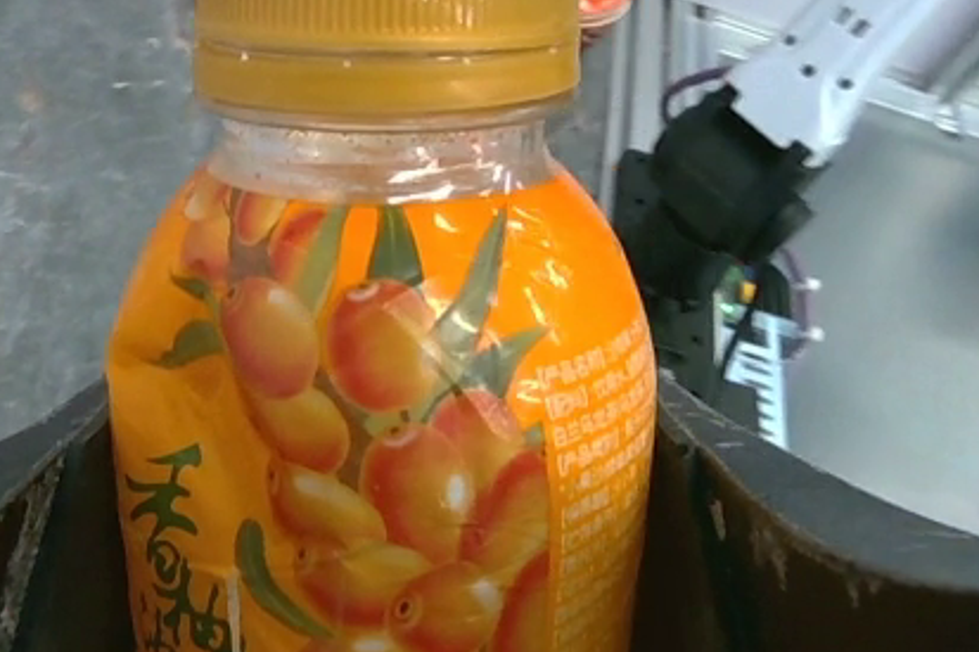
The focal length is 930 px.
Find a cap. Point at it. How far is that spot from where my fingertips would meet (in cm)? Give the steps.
Where the fingertips would meet: pixel (387, 366), depth ≈ 14.9 cm
Cap: pixel (340, 8), depth ≈ 7.9 cm
Forward = object depth - fingertip depth = 7.9 - 14.9 = -7.0 cm
Right of the fingertips ≈ -0.3 cm
Down from the fingertips ≈ -3.9 cm
Distance = √(forward² + right² + down²) = √((-7.0)² + (-0.3)² + (-3.9)²) = 8.0 cm
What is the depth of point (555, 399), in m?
0.085
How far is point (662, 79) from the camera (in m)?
0.730
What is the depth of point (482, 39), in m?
0.082
